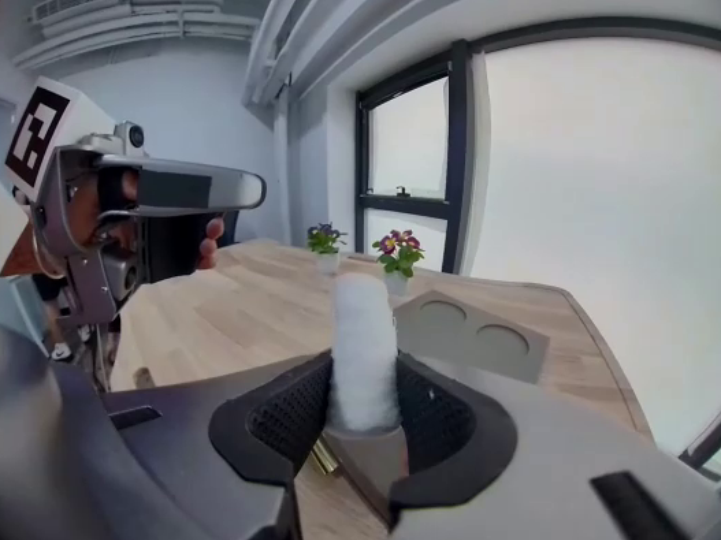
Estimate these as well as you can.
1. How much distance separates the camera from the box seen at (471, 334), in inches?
10.9 in
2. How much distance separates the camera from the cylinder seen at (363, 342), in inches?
4.0 in
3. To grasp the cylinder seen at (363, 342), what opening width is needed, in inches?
1.4 in
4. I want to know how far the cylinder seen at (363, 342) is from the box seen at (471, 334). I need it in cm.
25.0 cm
